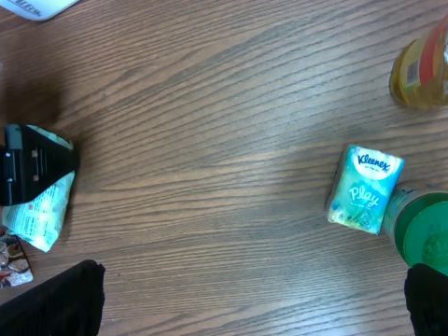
<question>From the wrist camera view, how far is the barcode near (x=414, y=66) from the fingertips? (in cm) Digits only.</question>
<answer>19.9</answer>
<question>Which side of the fingers is the tissue pack on, and how far over? (in cm)</question>
<answer>9.3 to the right</answer>
<question>sideways offset the green-lidded jar vs gripper
(in cm)</question>
<answer>12.9 to the right</answer>
<question>Left or right: which way must the jaws travel to line up with the teal-and-white wrapper near (x=33, y=219)?</question>
<answer>left</answer>
